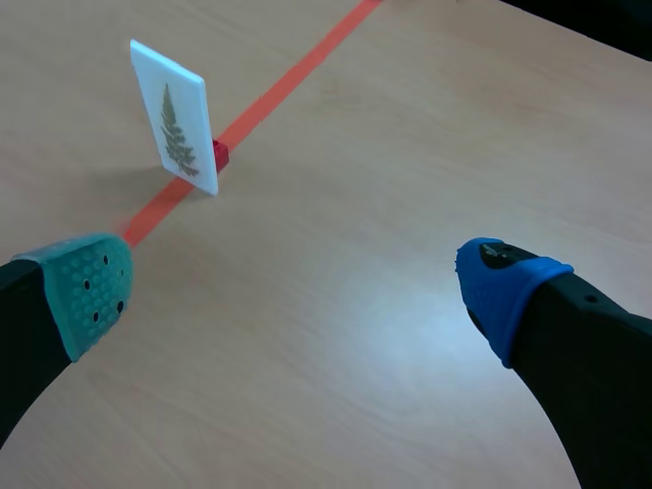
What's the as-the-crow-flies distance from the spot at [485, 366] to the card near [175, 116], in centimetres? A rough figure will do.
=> 29 cm
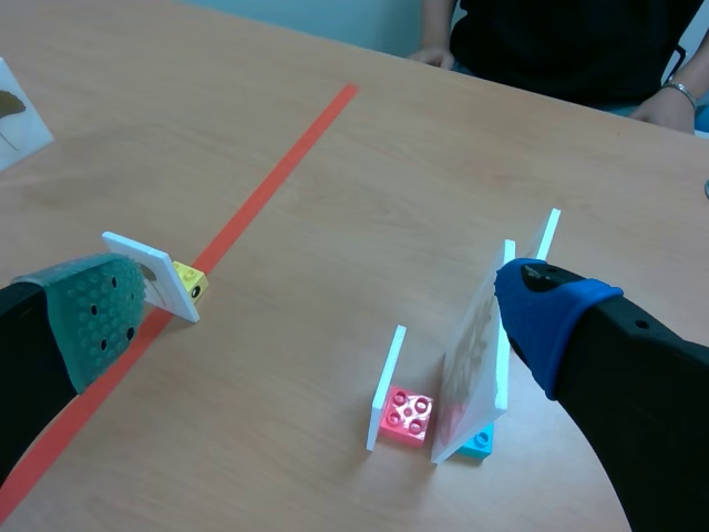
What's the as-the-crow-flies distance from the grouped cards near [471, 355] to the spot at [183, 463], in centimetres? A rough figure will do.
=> 22 cm
